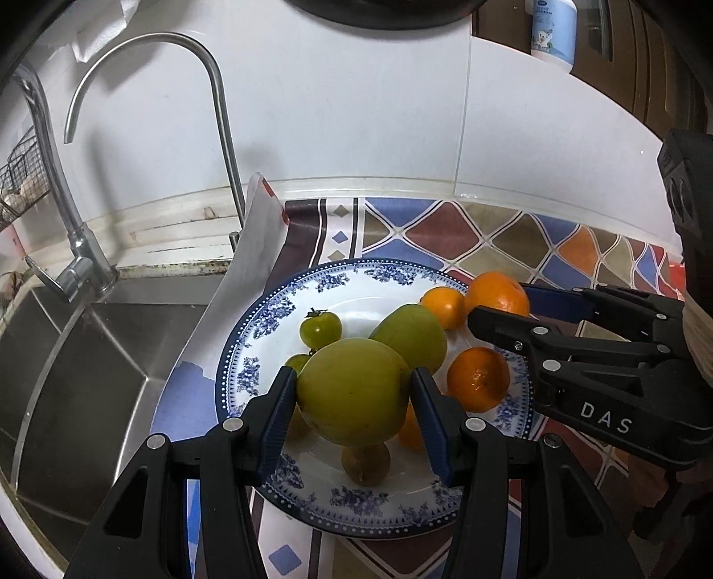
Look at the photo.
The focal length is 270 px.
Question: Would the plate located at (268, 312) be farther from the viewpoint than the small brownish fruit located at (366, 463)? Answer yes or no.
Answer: Yes

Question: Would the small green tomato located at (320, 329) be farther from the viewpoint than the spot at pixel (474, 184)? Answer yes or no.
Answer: No

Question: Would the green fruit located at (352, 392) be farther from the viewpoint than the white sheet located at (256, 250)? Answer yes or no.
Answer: No

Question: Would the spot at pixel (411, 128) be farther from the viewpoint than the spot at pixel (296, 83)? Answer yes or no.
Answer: Yes

